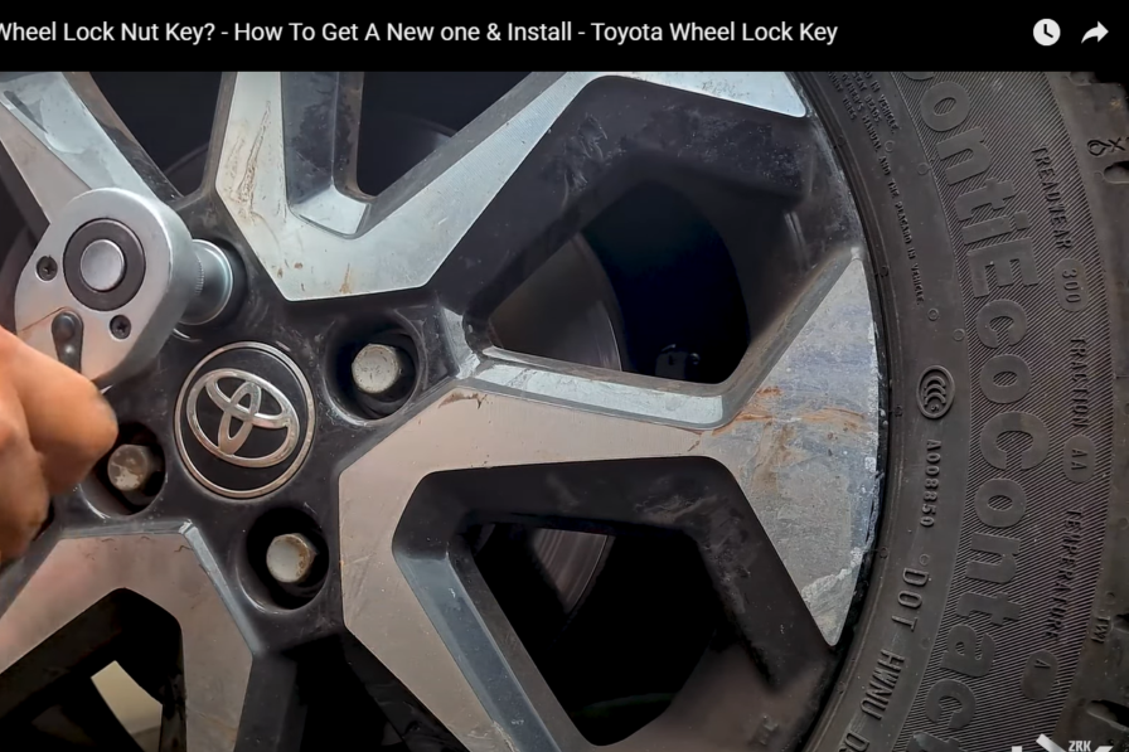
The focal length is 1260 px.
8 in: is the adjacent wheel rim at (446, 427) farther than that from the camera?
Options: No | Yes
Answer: Yes
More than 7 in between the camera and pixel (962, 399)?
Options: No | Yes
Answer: Yes
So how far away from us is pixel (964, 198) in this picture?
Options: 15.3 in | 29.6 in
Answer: 15.3 in
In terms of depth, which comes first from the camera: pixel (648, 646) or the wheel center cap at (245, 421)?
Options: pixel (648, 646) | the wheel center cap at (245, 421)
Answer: the wheel center cap at (245, 421)
